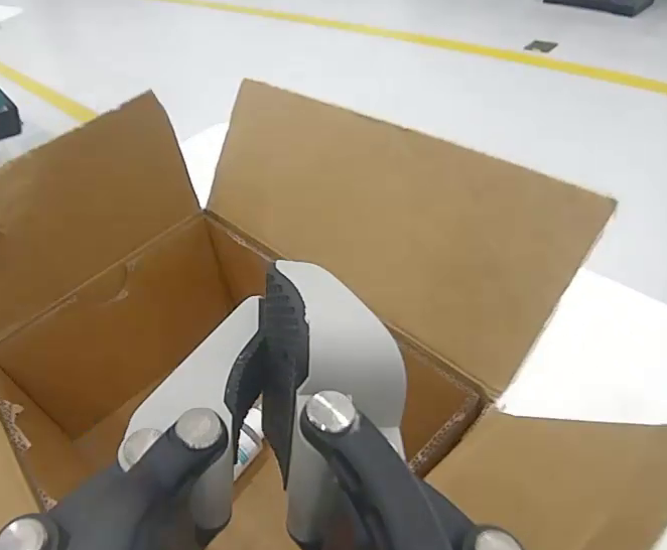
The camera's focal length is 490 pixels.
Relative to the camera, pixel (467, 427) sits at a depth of 11.1in.
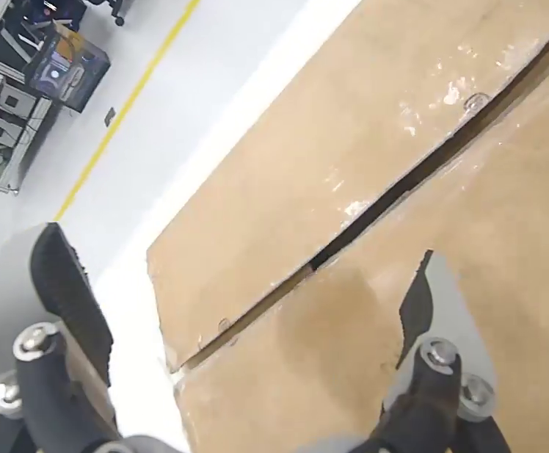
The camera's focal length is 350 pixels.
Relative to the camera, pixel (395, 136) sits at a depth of 7.1in.
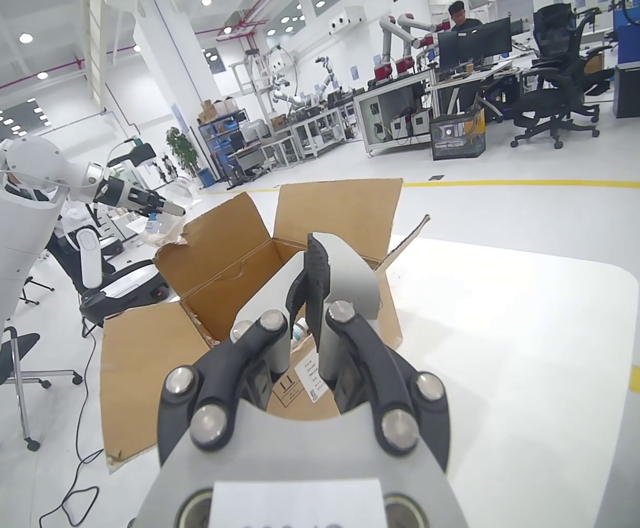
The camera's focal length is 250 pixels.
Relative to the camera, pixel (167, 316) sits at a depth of 15.7in.
